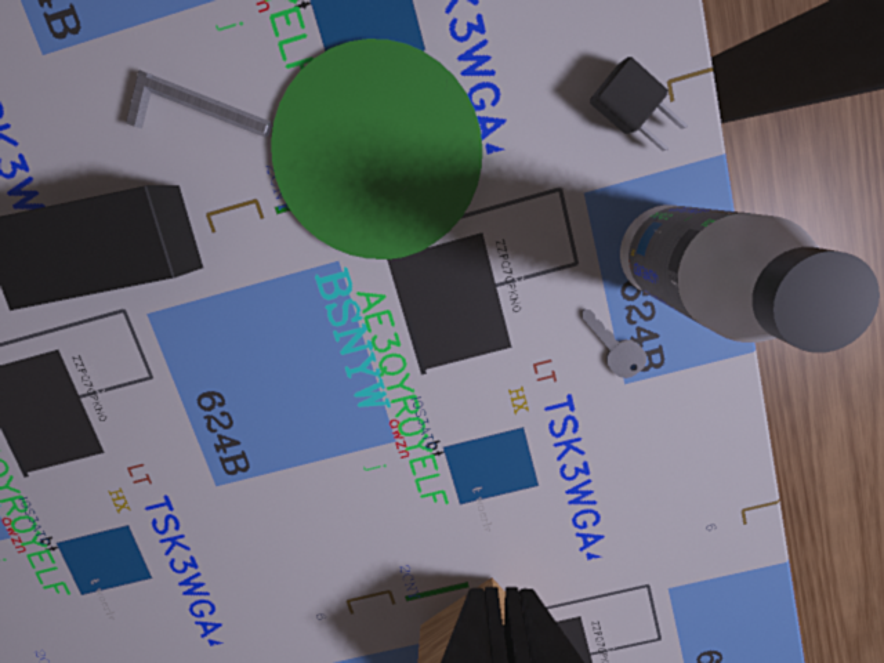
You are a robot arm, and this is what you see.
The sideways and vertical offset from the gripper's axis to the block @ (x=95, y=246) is 16.8 cm left and 4.5 cm up.
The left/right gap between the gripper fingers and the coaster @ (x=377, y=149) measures 4.2 cm left.
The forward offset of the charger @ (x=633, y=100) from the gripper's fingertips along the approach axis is 19.7 cm.
